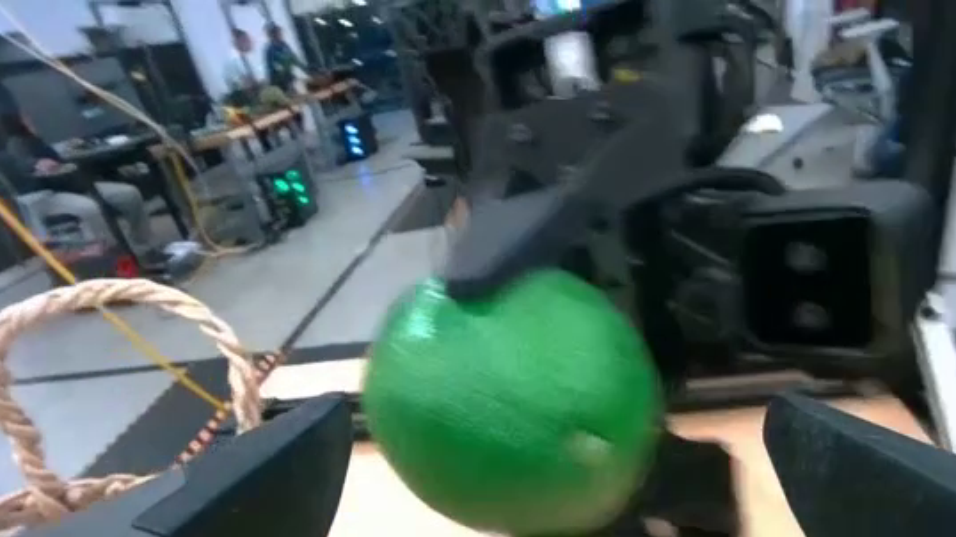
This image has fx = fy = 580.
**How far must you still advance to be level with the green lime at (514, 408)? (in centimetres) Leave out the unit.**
0.6

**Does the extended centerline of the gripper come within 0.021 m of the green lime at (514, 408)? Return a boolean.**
true

